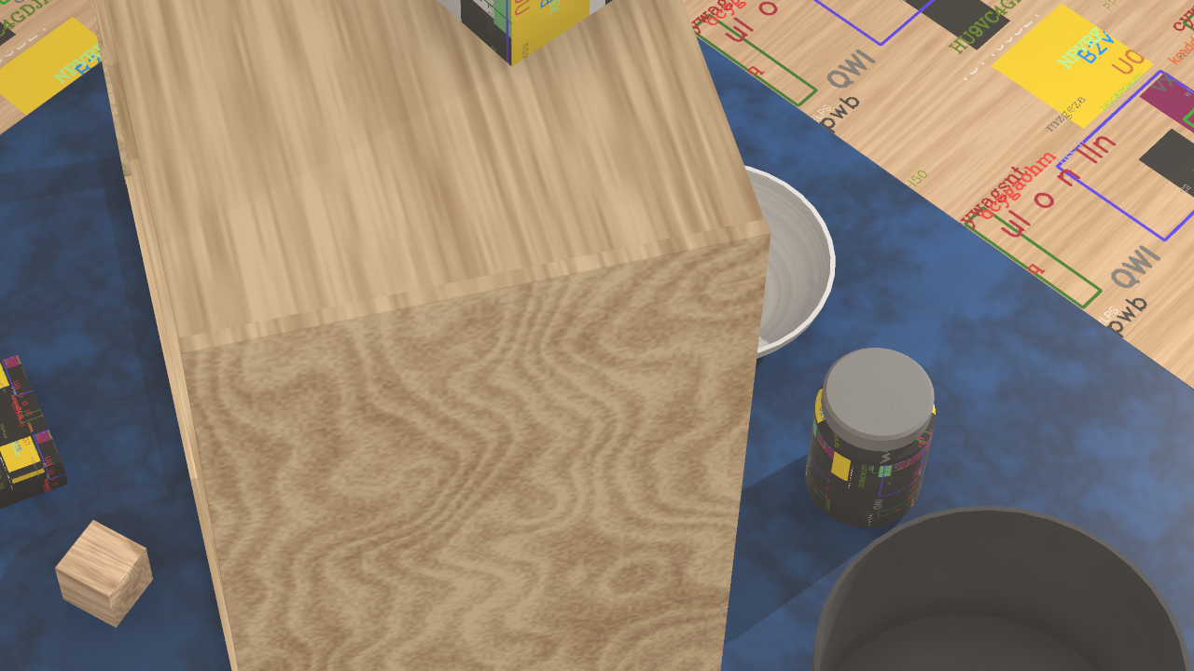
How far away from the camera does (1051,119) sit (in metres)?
2.778

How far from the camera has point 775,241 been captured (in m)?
1.778

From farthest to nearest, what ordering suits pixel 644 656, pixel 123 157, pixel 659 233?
1. pixel 123 157
2. pixel 644 656
3. pixel 659 233

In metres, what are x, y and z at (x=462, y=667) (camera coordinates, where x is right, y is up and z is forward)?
(-0.066, -0.162, 1.379)

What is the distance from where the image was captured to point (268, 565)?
125.4 centimetres

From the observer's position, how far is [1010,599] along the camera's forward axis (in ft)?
5.308

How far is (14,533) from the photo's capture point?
5.449 feet

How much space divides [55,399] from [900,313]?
52.3cm

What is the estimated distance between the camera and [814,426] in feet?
5.352

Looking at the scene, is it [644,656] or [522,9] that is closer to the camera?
[522,9]

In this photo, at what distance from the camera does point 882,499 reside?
1642mm

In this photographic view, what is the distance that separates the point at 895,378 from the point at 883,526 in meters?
0.106

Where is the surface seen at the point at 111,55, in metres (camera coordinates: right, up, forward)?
(-0.262, 0.151, 1.527)

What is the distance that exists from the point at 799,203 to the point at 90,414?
0.455 m

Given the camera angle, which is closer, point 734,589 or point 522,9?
point 522,9

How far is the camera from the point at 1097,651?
5.271 ft

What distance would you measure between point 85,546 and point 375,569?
384mm
